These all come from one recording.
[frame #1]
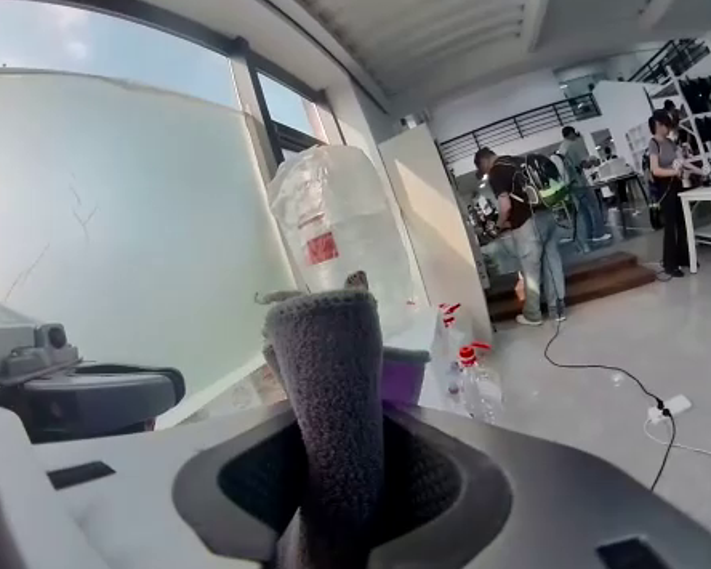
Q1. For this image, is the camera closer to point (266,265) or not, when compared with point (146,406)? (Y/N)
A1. N

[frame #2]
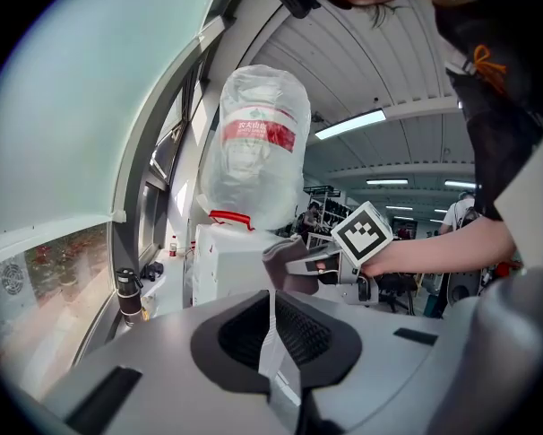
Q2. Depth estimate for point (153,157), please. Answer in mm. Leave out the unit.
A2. 1073

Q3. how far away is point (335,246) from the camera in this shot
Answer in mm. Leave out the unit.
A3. 209

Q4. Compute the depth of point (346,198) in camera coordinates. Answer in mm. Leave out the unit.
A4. 4856

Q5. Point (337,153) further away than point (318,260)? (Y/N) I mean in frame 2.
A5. Y

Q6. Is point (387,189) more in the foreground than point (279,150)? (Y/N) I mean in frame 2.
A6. N

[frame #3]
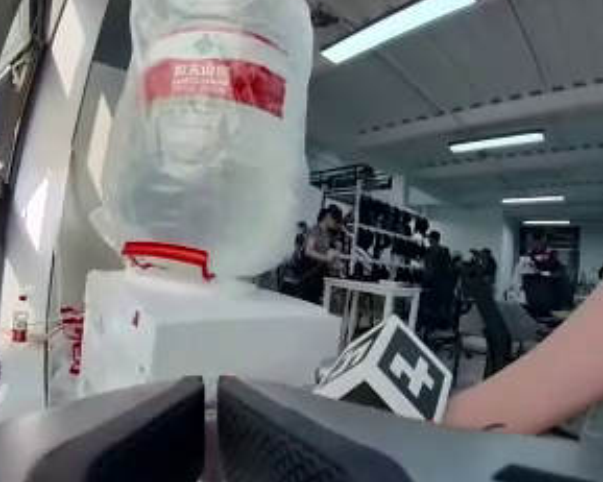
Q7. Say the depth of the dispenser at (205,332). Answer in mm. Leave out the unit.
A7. 270

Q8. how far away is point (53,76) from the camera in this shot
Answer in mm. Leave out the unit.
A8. 1142

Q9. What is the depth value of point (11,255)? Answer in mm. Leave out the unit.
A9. 1055

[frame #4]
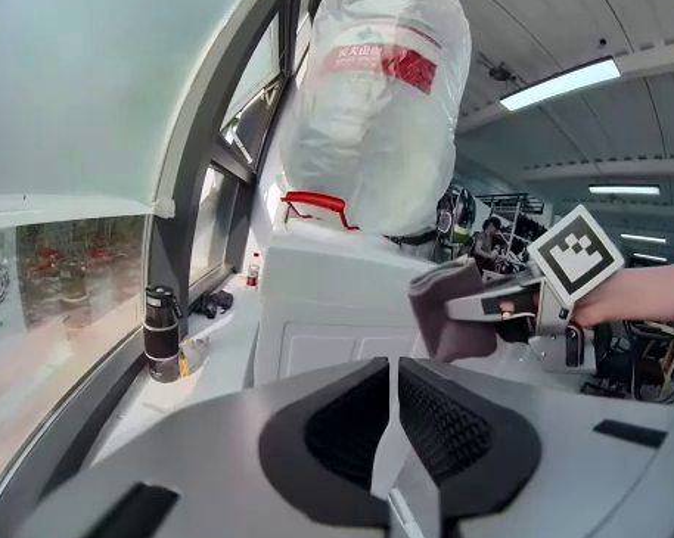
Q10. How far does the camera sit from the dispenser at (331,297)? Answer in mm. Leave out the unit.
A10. 234

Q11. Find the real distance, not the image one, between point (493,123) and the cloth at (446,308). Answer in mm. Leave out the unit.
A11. 3497

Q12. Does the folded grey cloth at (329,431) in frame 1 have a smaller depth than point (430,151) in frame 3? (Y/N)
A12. Y

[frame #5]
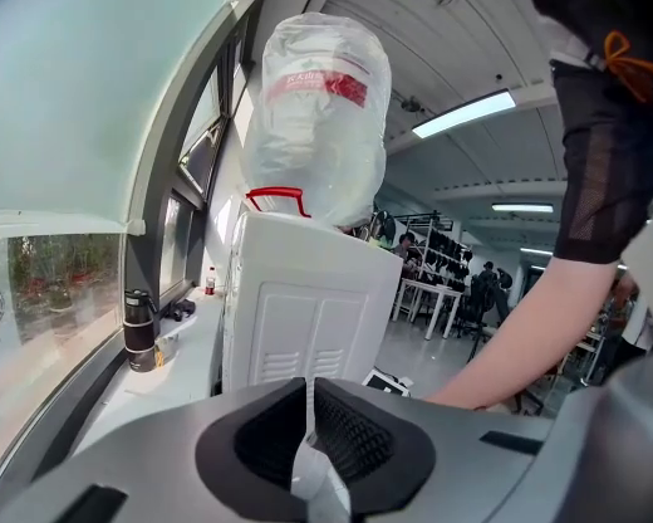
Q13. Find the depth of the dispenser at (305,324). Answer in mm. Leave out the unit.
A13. 253

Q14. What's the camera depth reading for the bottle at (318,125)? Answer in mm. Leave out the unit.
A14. 263

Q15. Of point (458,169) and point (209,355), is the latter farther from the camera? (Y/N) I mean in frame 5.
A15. N

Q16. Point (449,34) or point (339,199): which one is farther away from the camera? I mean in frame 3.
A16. point (339,199)

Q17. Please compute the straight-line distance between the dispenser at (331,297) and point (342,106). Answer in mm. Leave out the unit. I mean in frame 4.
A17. 226

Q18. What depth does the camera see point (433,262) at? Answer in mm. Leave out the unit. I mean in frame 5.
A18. 3619

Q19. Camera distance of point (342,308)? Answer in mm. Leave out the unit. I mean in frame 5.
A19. 279

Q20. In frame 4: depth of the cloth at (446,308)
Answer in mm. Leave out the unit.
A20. 248

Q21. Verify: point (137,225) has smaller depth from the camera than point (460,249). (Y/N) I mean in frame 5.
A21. Y

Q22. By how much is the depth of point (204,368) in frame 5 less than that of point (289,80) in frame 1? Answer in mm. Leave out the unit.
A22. 1036

